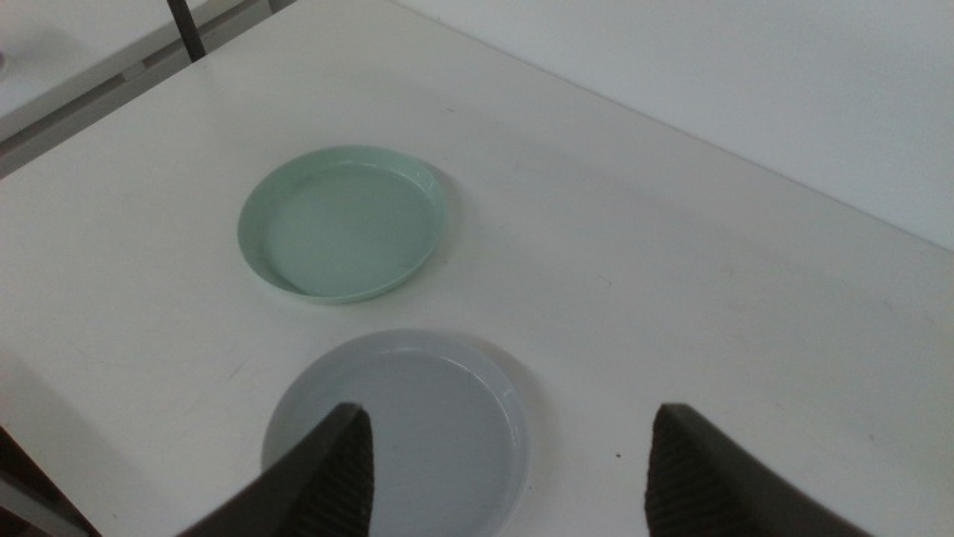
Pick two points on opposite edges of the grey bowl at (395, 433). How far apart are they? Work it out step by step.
Actual size ≈ 18.5 cm
Opposite edges: (306, 369), (516, 500)
Apparent size = √((516 − 306)² + (500 − 369)²) = 248 px
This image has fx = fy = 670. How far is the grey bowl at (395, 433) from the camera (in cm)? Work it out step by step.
Distance = focal length × actual size / apparent size = 670 × 18.5 / 248 = 50.0 cm
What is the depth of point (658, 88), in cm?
67.2
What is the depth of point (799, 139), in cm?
61.4
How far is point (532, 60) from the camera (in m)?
0.752
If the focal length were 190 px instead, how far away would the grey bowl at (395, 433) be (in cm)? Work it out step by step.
Distance = focal length × actual size / apparent size = 190 × 18.5 / 248 = 14.2 cm
